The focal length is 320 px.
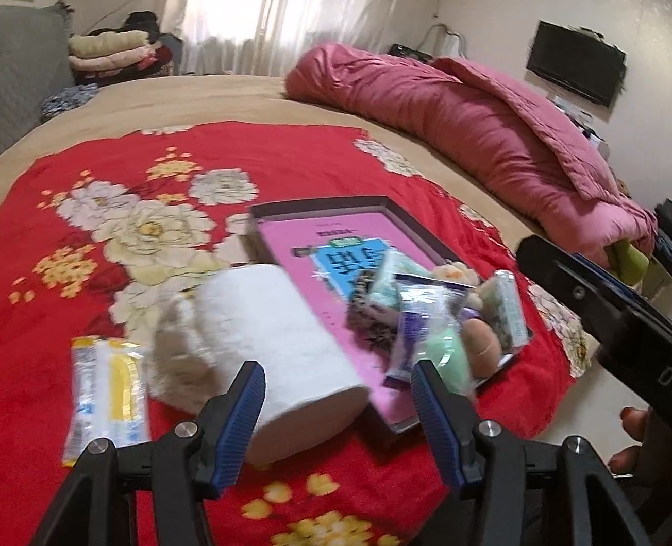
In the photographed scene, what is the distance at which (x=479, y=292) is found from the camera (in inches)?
11.76

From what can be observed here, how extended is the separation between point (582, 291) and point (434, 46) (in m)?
3.83

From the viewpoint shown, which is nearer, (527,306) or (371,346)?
(371,346)

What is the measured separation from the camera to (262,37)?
2139mm

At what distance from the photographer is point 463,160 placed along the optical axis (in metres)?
0.81

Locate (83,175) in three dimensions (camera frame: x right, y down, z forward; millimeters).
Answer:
(-459, -183, 420)

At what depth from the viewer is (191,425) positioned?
0.248 feet

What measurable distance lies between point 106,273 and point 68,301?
56 millimetres

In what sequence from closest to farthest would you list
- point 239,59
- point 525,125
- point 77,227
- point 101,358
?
point 101,358 < point 77,227 < point 525,125 < point 239,59

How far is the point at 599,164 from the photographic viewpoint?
0.50m

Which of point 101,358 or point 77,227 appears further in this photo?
point 77,227

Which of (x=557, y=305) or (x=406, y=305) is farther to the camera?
(x=557, y=305)

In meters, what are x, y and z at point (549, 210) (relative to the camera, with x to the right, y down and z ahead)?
(0.466, -0.142, 0.571)

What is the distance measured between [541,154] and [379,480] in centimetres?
76.6

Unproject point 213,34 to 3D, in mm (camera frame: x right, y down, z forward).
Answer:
(-1030, -2006, 1943)

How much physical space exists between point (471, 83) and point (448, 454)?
102.7 centimetres

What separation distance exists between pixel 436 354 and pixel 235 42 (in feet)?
9.64

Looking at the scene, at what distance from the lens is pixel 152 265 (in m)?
0.31

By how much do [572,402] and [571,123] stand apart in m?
0.96

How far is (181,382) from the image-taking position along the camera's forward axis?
7.61 inches

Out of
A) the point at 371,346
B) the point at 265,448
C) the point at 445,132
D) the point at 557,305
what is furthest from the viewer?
the point at 445,132

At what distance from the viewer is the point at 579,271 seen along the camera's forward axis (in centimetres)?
9.8

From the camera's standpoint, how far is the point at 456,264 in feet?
1.08
